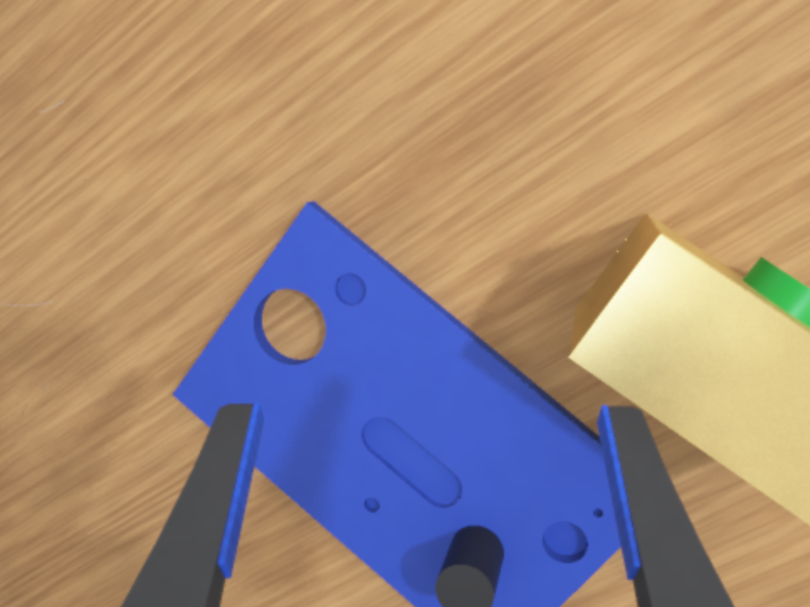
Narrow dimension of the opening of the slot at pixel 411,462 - 1.9 cm
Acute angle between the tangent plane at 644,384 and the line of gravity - 90°
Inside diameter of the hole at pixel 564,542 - 1.9 cm
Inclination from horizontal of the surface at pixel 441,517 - 1°
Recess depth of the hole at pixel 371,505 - 0.3 cm
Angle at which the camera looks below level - 70°
